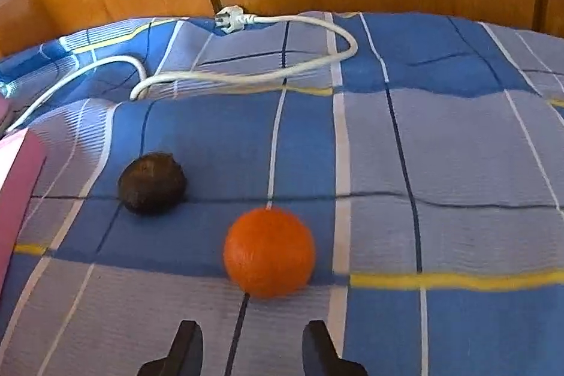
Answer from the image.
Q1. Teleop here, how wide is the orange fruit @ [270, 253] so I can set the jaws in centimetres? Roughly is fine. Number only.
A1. 4

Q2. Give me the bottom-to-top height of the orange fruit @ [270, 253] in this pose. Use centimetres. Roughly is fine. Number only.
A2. 3

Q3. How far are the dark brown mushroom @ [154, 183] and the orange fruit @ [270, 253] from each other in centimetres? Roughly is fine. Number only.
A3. 9

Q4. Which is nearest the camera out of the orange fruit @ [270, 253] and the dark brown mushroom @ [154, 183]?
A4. orange fruit

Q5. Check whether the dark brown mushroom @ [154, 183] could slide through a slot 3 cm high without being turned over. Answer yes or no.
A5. Yes

